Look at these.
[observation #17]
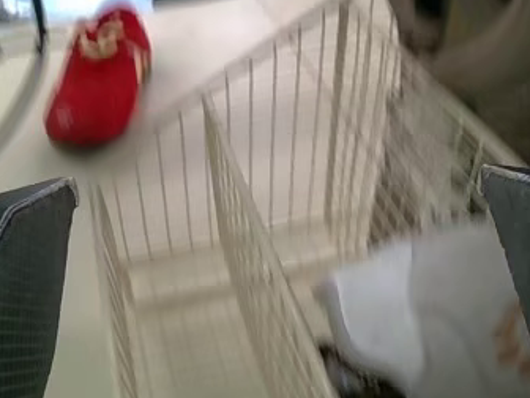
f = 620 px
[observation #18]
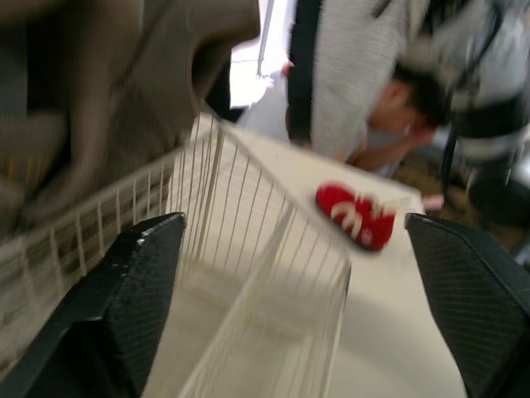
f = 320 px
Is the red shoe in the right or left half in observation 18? Right
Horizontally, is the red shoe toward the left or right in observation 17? Left
